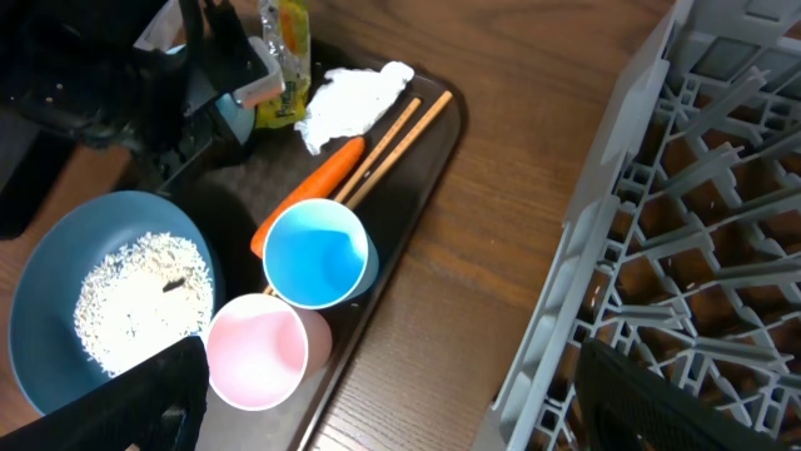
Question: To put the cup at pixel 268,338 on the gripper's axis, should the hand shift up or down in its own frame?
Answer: In the gripper's frame, pointing straight at the cup at pixel 268,338 requires the gripper to move down.

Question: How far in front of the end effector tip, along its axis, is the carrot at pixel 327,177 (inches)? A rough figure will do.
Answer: 11 in.

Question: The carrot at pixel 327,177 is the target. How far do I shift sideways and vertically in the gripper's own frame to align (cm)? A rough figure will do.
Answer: The alignment correction needed for the carrot at pixel 327,177 in the tool frame is 6 cm to the left and 4 cm down.

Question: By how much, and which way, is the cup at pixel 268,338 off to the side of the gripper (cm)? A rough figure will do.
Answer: About 9 cm to the left, I think.

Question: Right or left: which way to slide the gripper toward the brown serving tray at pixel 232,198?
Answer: Left, as far as I can tell.

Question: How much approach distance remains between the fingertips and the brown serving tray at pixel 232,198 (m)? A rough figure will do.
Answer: About 0.30 m.

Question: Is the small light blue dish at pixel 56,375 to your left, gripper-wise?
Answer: yes

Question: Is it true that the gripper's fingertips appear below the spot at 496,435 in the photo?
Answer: No.

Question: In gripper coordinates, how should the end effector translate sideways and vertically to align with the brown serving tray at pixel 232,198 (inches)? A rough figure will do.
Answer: Aligning the claw with the brown serving tray at pixel 232,198 in the tool frame takes 6 in to the left and 3 in down.

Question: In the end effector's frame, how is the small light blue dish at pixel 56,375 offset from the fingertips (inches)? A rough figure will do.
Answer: In the end effector's own frame, reaching the small light blue dish at pixel 56,375 takes a move of 12 in to the left, 8 in down and 8 in forward.

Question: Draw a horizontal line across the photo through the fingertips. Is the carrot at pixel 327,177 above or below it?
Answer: The carrot at pixel 327,177 appears above the fingertips in the photo.

